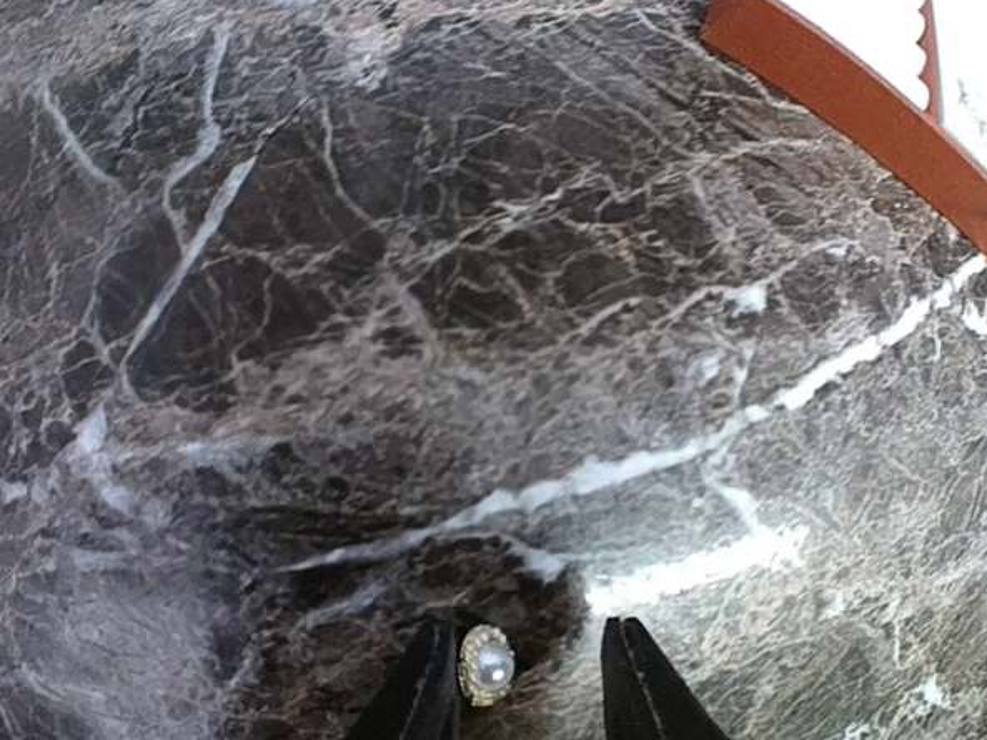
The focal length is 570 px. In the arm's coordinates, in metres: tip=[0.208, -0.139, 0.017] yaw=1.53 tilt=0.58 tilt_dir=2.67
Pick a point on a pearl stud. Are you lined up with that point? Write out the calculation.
Pearl stud: pixel (486, 657)
Going straight down, the gripper lands at: (520, 628)
Gap right in the image ≈ -0.008 m
Gap up in the image ≈ -0.003 m
Image right, in the arm's axes = (cos(yaw), sin(yaw)) = (cos(1.53), sin(1.53)) = (0.041, 0.999)
Image up, in the arm's axes = (-sin(yaw), cos(yaw)) = (-0.999, 0.041)
Move = gap right × image right + gap up × image up = -0.008 × (0.041, 0.999) + (-0.003) × (-0.999, 0.041) = (0.003, -0.008) m
New position = tip + move = (0.208, -0.139) + (0.003, -0.008) = (0.211, -0.147) m
Distance to move = √(0.003² + (-0.008)²) = 0.009 m
Lined up (within 0.02 m)? 0.009 < 0.02, so yes
